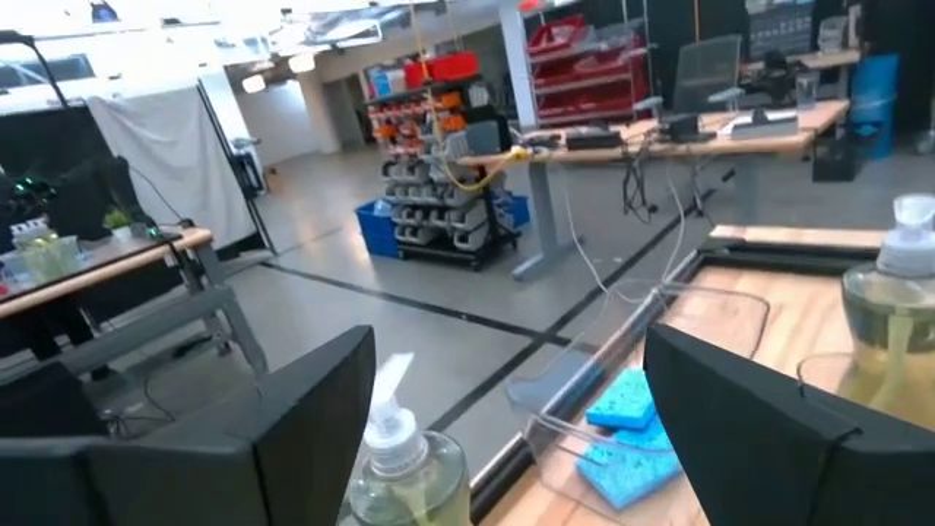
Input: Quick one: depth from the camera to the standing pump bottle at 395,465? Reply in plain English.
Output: The standing pump bottle at 395,465 appears at a camera distance of 0.225 m.
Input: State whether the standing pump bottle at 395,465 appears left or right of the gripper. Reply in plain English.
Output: Measured against the claw, the standing pump bottle at 395,465 lies left.
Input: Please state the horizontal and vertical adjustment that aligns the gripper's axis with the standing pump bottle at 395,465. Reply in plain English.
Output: In the gripper's frame, pointing the fingers straight at the standing pump bottle at 395,465 calls for a shift of 0.047 m to the left and 0.110 m down.
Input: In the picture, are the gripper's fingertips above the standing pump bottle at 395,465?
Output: Yes.
